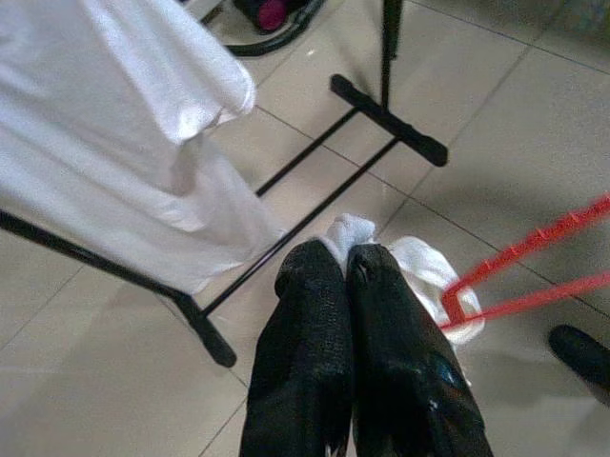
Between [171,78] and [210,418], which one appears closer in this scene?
[171,78]

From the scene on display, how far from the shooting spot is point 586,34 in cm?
99.8

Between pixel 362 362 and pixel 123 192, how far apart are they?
506 millimetres

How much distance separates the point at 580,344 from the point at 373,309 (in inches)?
33.11

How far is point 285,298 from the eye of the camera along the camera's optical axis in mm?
71

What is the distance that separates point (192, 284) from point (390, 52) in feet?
2.04

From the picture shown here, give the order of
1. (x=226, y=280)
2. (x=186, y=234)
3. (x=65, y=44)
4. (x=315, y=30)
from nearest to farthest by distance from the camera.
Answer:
(x=65, y=44) < (x=186, y=234) < (x=226, y=280) < (x=315, y=30)

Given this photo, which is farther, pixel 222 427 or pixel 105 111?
pixel 222 427

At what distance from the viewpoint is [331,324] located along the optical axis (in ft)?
0.21

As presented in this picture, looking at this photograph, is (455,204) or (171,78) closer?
(171,78)

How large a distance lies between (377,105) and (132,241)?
2.208 ft

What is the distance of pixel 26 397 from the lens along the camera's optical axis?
0.85m

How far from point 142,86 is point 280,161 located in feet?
2.13

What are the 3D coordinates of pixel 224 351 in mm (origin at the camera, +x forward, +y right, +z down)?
(788, -166, 241)

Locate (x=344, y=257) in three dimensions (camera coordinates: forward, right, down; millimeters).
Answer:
(86, 8, 5)

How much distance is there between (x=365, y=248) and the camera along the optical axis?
0.282ft

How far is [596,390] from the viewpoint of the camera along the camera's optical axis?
0.71 metres

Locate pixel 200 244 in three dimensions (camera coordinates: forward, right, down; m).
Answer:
(0.680, -0.186, 0.020)

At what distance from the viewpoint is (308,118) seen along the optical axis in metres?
1.02

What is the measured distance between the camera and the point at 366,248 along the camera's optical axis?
8.6 centimetres

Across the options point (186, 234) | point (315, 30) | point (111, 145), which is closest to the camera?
point (111, 145)

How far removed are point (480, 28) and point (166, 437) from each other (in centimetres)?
127.2

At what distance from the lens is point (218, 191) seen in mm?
572
